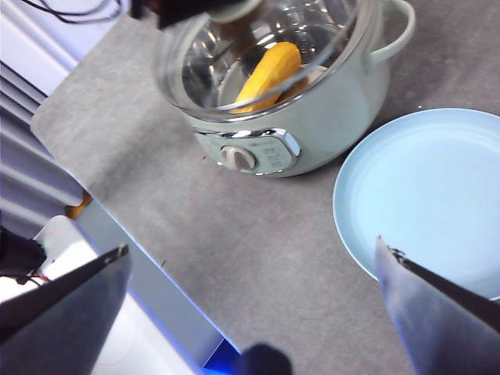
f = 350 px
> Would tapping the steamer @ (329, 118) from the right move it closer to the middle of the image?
yes
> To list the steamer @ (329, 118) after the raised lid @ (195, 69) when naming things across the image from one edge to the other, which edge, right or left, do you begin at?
left
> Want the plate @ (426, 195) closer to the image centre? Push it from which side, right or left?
right
